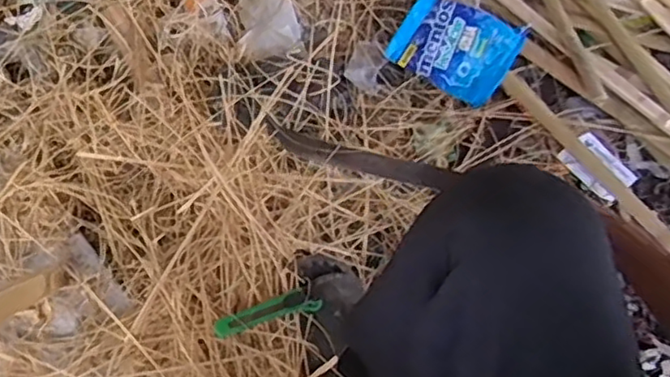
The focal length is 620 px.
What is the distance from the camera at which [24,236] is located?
757 mm

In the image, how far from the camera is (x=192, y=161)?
833mm

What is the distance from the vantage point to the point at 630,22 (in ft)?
3.716

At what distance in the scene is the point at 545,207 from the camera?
1.587ft

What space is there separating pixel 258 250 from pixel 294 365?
15.3cm

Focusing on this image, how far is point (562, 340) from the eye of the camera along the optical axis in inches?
19.68

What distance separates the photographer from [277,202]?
2.908 feet

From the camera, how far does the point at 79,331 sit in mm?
759

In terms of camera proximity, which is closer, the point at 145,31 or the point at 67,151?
the point at 67,151

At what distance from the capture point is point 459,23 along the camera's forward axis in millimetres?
1033

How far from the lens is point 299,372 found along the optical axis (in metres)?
0.793

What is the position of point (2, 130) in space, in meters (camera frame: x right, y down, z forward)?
(-0.469, -0.081, 0.819)

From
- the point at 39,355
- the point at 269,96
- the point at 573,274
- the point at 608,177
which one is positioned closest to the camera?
the point at 573,274

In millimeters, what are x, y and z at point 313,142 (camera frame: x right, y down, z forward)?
(-34, -68, 899)

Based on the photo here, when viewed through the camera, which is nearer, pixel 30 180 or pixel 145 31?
pixel 30 180

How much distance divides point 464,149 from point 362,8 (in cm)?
30.0

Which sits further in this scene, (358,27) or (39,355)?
(358,27)

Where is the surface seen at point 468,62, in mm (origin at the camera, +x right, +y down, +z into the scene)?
(216, -212, 1059)

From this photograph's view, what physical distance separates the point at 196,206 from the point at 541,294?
1.568 feet

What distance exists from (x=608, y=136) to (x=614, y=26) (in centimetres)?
21.4

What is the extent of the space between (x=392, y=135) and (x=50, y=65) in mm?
536

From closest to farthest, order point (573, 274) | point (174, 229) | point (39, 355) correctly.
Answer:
1. point (573, 274)
2. point (39, 355)
3. point (174, 229)

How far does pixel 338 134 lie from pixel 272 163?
11.9 centimetres
